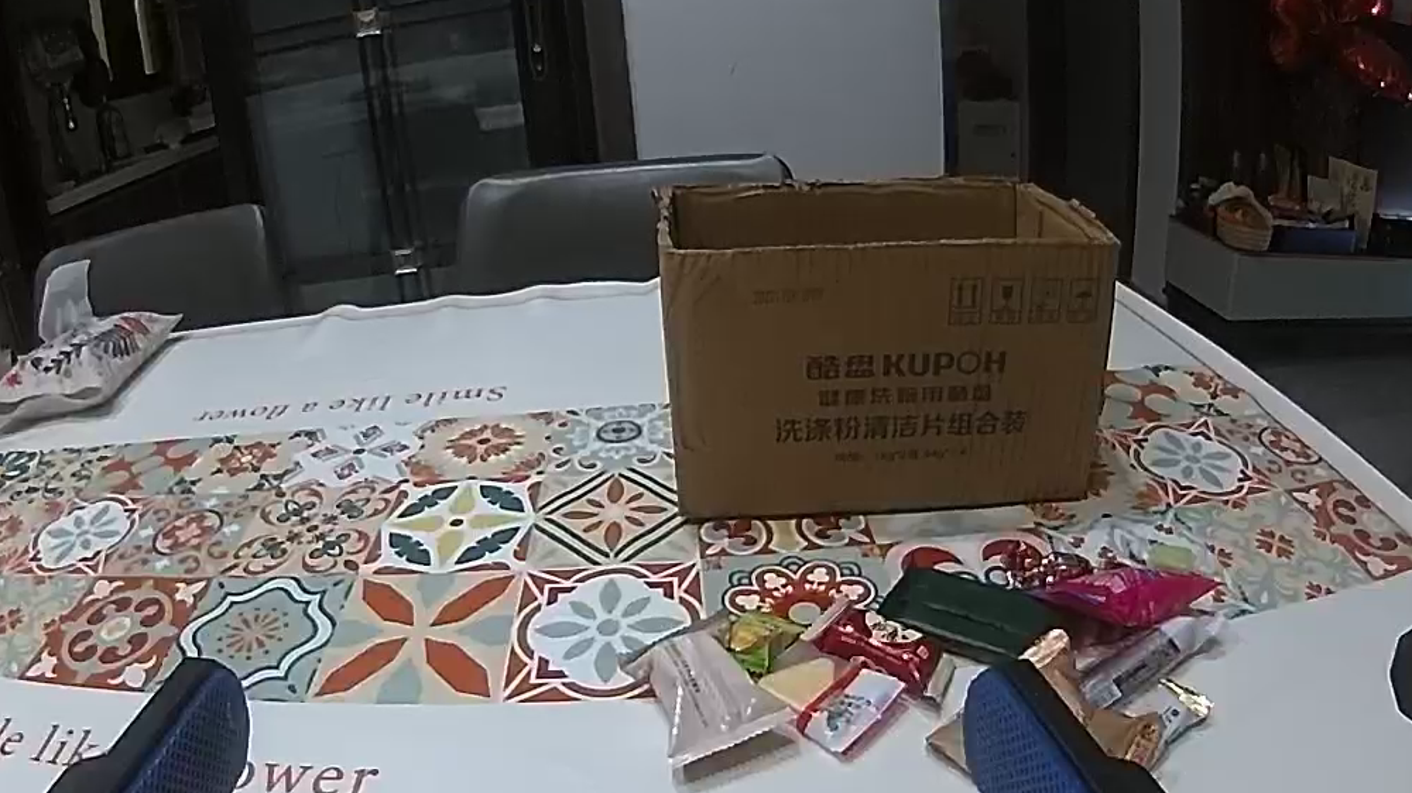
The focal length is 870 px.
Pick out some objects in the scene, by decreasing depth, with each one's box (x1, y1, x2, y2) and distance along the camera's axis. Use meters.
woven basket: [1214, 195, 1274, 253], 1.891 m
black chair: [30, 203, 288, 329], 0.979 m
black chair: [456, 154, 789, 293], 0.908 m
brown cardboard box: [659, 178, 1118, 518], 0.398 m
snack packet: [720, 612, 803, 677], 0.353 m
snack packet: [809, 605, 942, 694], 0.330 m
snack packet: [1032, 566, 1217, 628], 0.314 m
snack packet: [798, 663, 909, 758], 0.313 m
snack packet: [626, 615, 795, 772], 0.312 m
snack packet: [1080, 614, 1221, 708], 0.297 m

